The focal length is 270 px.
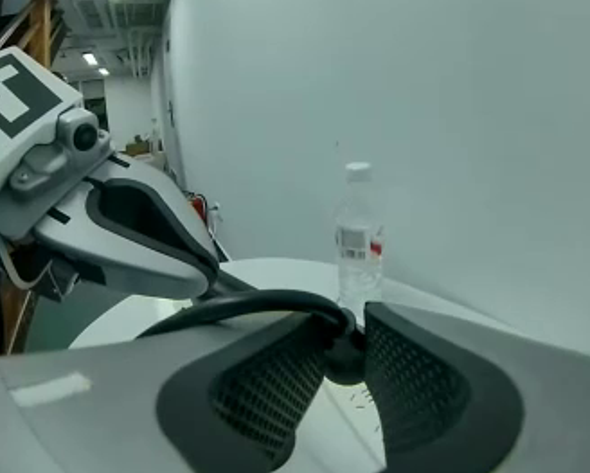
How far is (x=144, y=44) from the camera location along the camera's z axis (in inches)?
145.66

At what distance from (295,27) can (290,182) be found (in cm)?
40.2

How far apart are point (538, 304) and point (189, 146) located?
7.851 feet

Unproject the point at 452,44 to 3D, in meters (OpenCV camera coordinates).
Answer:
(0.194, -0.239, 0.249)

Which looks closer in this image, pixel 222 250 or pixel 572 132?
pixel 572 132

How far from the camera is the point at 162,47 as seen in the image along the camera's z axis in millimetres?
3085

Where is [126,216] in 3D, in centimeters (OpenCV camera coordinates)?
(-12.2, -1.0, 19.1)

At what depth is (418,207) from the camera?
39.5 cm

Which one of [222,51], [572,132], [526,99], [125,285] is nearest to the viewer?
[125,285]

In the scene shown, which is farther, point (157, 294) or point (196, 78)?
point (196, 78)

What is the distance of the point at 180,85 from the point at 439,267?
252.4 centimetres

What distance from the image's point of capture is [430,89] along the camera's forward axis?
0.303m

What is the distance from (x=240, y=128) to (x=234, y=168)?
22.4 cm

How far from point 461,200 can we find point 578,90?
0.201 m

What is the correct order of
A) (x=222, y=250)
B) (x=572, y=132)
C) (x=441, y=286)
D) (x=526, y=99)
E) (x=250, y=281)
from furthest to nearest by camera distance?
(x=222, y=250), (x=250, y=281), (x=441, y=286), (x=526, y=99), (x=572, y=132)

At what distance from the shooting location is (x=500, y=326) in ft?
1.053

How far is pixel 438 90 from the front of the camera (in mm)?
295

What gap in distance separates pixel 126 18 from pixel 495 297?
186.92 inches

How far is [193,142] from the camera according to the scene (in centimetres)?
201.8

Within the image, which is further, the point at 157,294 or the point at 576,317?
the point at 576,317

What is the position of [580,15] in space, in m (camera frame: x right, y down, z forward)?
(0.272, -0.202, 0.115)

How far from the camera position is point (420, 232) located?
0.408 meters

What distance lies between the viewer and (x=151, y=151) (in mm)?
4976
